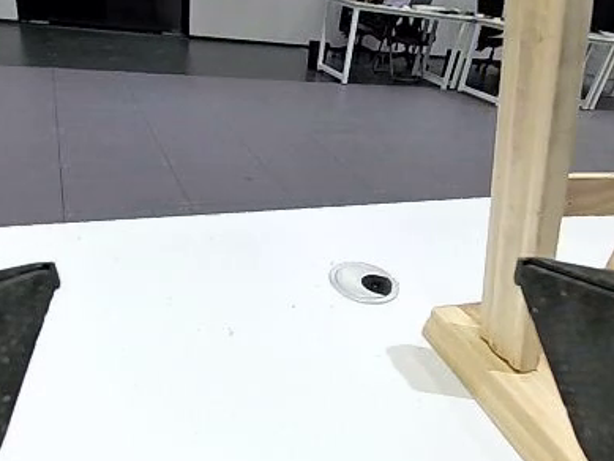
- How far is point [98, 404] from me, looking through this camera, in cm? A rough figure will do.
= 26
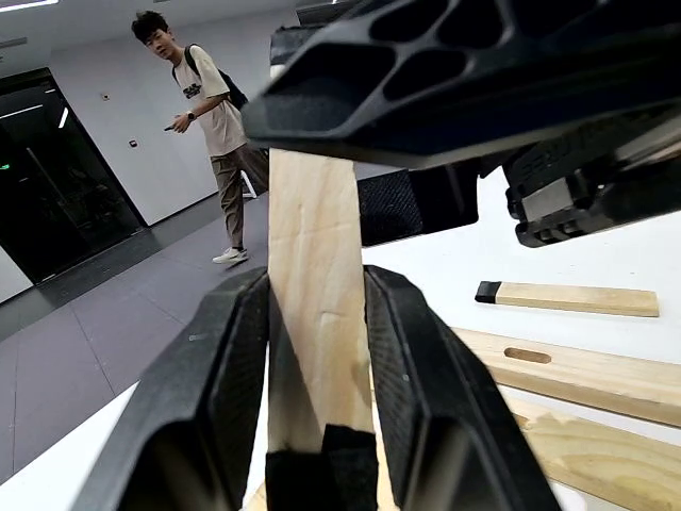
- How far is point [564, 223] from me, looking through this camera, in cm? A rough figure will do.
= 12
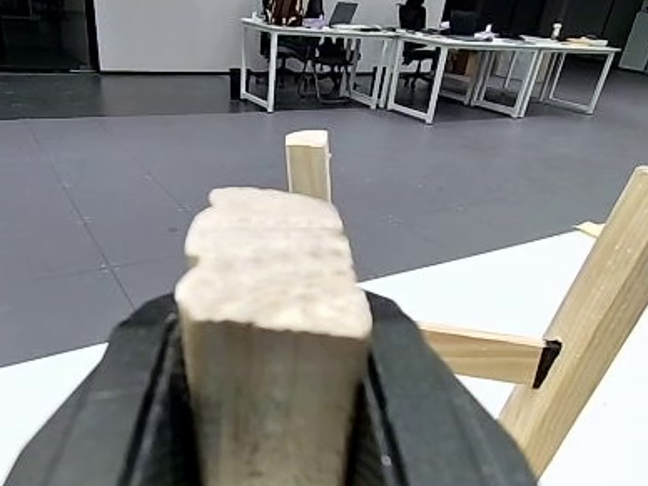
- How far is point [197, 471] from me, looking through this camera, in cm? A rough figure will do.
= 7
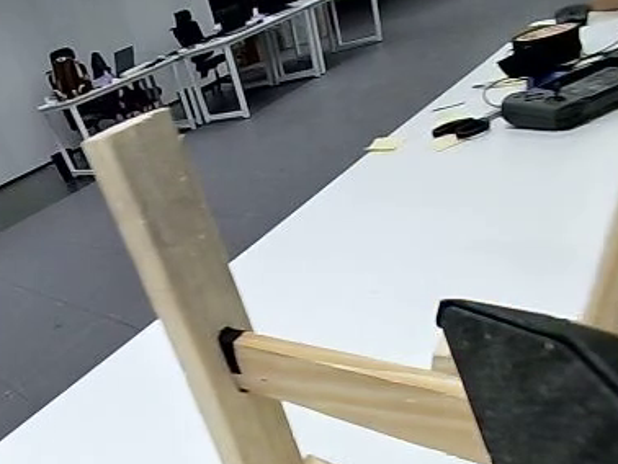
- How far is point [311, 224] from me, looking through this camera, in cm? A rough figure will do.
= 71
